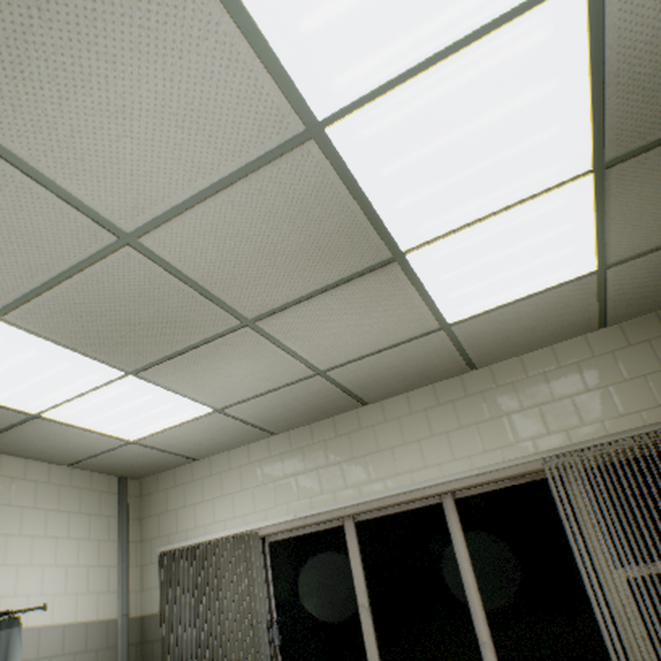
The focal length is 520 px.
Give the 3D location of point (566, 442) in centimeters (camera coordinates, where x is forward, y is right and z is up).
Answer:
(403, 178, -87)

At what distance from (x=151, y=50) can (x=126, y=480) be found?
4883mm

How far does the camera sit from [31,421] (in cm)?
388

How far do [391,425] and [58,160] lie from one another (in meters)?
3.48

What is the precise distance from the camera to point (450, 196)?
2572 millimetres

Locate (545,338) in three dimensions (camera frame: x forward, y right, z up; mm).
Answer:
(4196, 1667, -86)

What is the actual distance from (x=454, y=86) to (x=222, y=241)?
1.20 metres

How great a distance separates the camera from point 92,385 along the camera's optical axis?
3.56m

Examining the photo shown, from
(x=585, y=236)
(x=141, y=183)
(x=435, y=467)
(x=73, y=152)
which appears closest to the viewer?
(x=73, y=152)

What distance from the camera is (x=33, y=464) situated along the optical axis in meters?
4.59

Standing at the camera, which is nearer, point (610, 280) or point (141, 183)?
point (141, 183)

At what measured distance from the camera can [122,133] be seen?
76.1 inches

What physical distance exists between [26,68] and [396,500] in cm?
386

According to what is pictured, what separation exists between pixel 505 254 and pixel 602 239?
579 mm

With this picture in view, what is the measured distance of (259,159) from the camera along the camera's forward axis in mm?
2177

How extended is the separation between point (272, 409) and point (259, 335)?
134cm

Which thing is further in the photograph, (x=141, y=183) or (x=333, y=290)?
(x=333, y=290)

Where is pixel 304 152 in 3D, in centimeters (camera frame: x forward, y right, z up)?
(218, -11, 71)

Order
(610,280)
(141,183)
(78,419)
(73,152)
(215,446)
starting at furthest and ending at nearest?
1. (215,446)
2. (78,419)
3. (610,280)
4. (141,183)
5. (73,152)

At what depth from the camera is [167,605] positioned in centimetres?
478

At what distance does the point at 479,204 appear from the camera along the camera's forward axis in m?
2.67

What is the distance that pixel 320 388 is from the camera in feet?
14.1

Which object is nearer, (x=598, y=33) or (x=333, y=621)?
(x=598, y=33)
